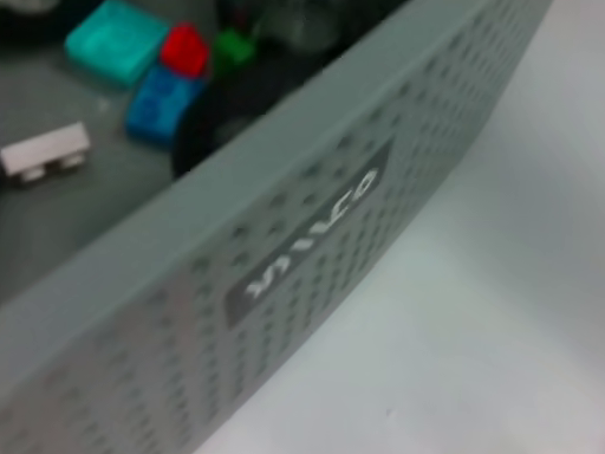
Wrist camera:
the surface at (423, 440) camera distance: 10 inches
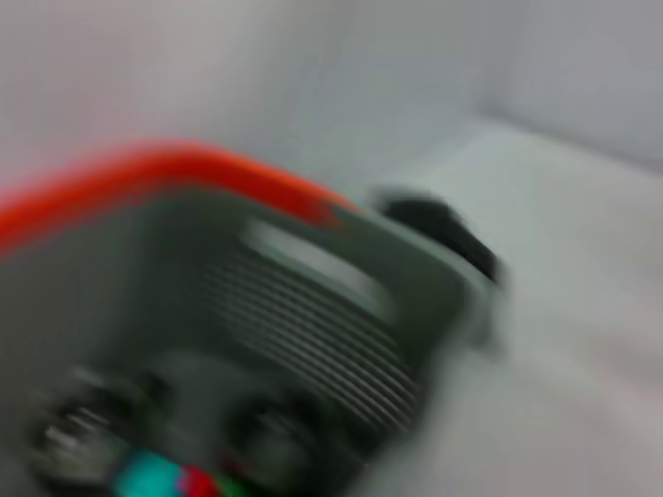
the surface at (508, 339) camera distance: 21 inches
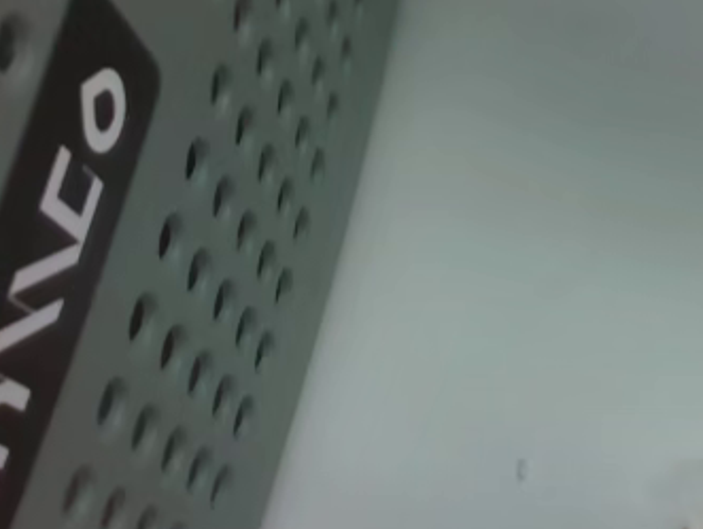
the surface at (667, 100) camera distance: 9 inches
